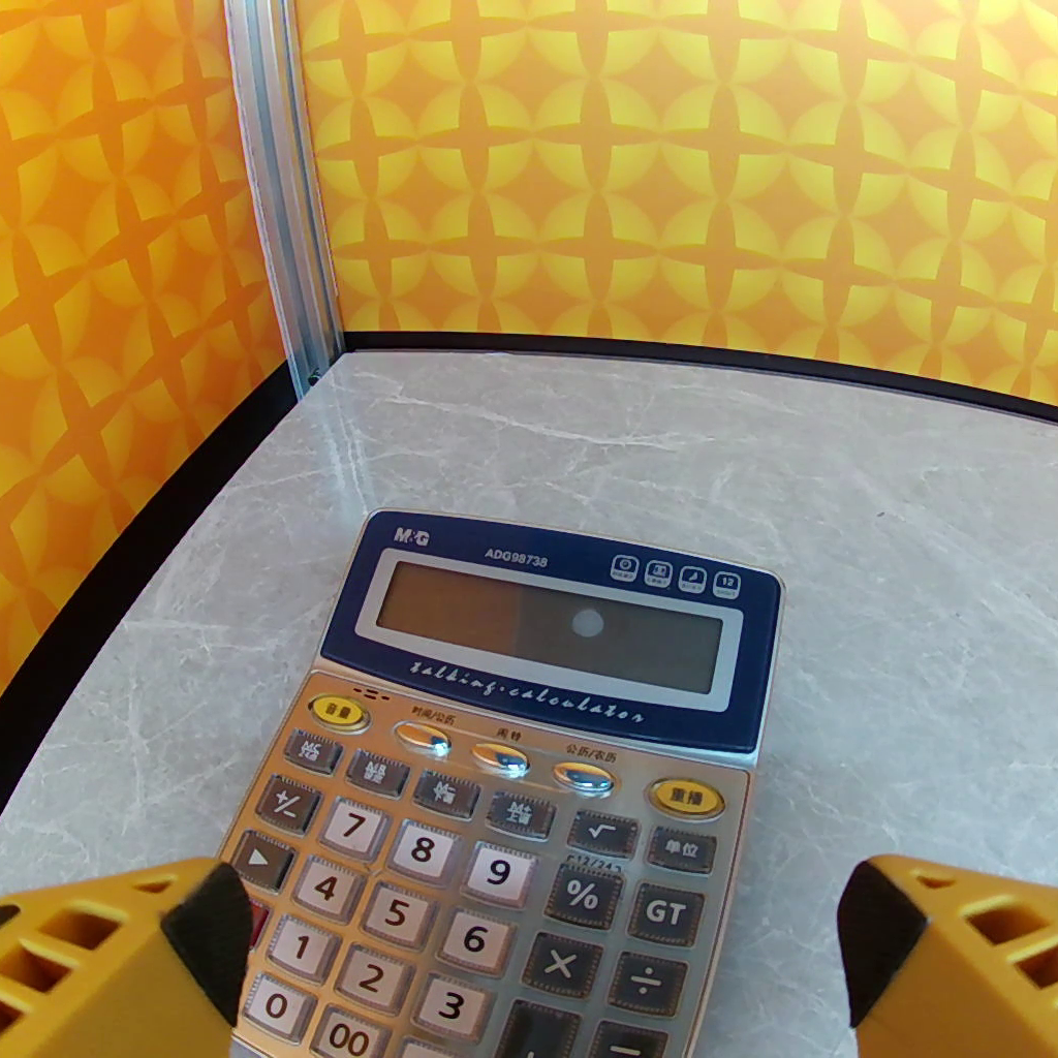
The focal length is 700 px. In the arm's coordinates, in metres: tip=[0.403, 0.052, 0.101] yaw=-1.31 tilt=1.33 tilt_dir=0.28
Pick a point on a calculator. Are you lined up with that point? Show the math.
Calculator: pixel (527, 785)
Going straight down, the gripper lands at: (515, 986)
Gap right in the image ≈ 0.005 m
Gap up in the image ≈ 0.054 m
Image right, in the arm's axes = (cos(yaw), sin(yaw)) = (cos(-1.31), sin(-1.31)) = (0.258, -0.966)
Image up, in the arm's axes = (-sin(yaw), cos(yaw)) = (0.966, 0.258)
Move = gap right * image right + gap up * image up = 0.005 * (0.258, -0.966) + 0.054 * (0.966, 0.258) = (0.053, 0.009) m
Target = tip + move = (0.403, 0.052) + (0.053, 0.009) = (0.456, 0.061) m
Distance to move = sqrt(0.053^2 + 0.009^2) = 0.054 m
Lined up (within 0.02 m)? 0.054 >= 0.02, so no
